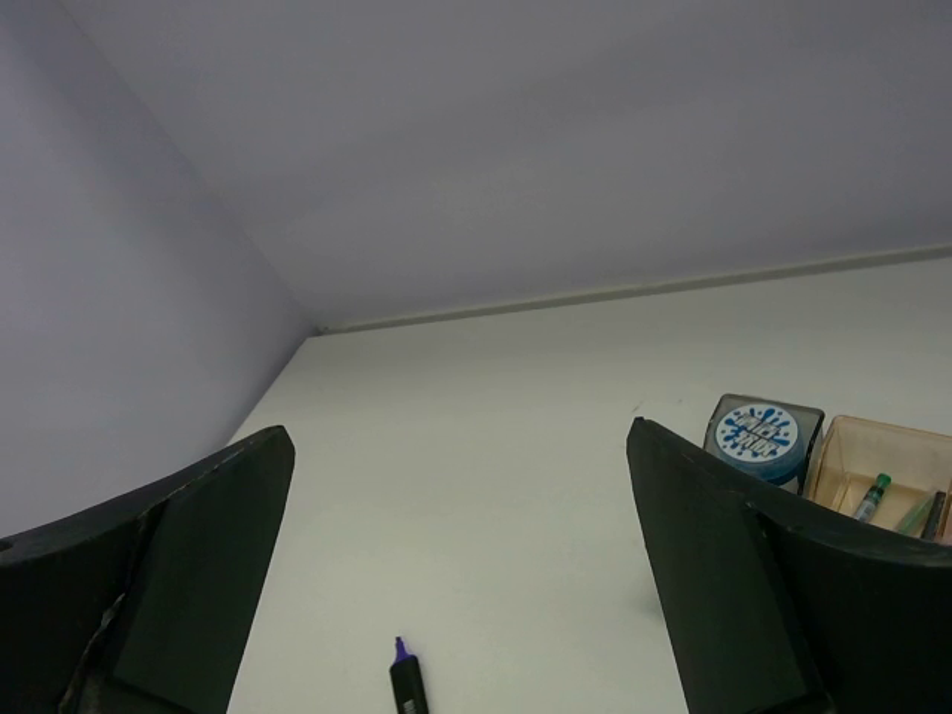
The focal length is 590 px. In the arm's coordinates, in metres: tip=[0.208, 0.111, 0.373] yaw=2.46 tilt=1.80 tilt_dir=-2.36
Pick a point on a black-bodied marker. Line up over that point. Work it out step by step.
Black-bodied marker: at (405, 670)
Spot straight below the gripper: below the picture
Offset right in the picture ≈ -0.218 m
Offset up in the picture ≈ 0.136 m
Picture right, in the arm's axes = (cos(yaw), sin(yaw)) = (cos(2.46), sin(2.46)) = (-0.777, 0.630)
Picture up, in the arm's axes = (-sin(yaw), cos(yaw)) = (-0.630, -0.777)
Move = offset right × picture right + offset up × picture up = -0.218 × (-0.777, 0.630) + 0.136 × (-0.630, -0.777) = (0.084, -0.243) m
Target = tip + move = (0.208, 0.111) + (0.084, -0.243) = (0.292, -0.132) m
Distance to move = √(0.084² + (-0.243)²) = 0.257 m
Already lined up (within 0.02 m)? 0.257 ≥ 0.02, so no
